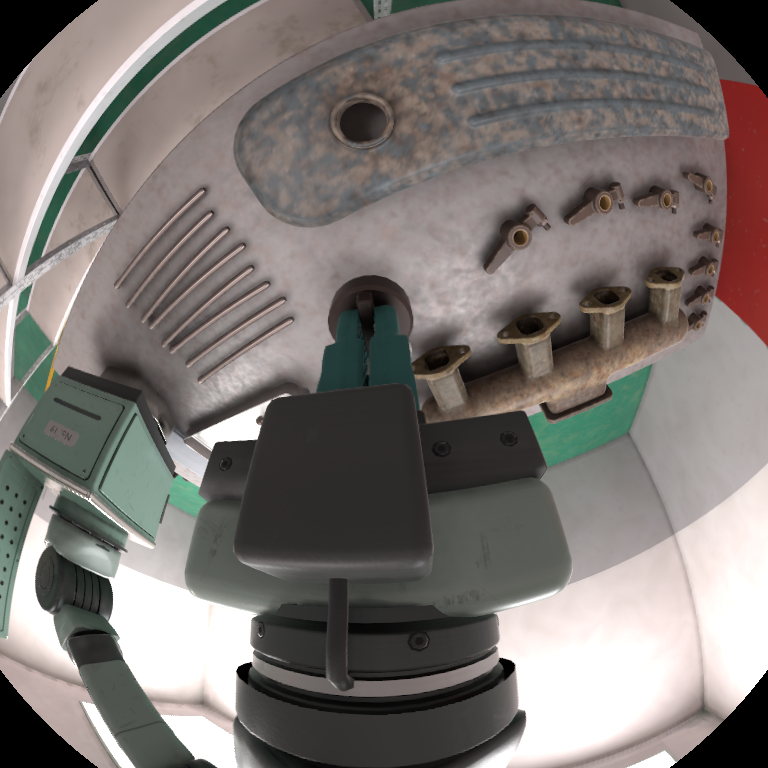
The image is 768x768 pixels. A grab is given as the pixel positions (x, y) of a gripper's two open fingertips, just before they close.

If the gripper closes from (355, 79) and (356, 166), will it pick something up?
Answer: Yes

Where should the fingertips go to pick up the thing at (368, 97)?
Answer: [[318, 134], [408, 112]]

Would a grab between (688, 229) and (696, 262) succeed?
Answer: No

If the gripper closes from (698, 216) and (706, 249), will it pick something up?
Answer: Yes

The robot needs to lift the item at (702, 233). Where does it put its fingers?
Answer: [[702, 251], [703, 213]]

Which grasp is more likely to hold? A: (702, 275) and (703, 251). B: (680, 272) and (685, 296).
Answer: A

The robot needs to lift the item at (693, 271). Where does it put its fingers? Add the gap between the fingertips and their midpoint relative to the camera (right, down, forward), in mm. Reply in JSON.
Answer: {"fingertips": [[698, 278], [700, 251]], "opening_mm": 53, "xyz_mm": [514, -193, 233]}

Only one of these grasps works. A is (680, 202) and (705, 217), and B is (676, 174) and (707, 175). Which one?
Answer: B

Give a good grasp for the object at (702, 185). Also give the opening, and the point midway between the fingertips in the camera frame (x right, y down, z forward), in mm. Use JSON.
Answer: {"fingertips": [[690, 190], [696, 163]], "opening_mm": 45, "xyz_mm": [418, -279, 145]}

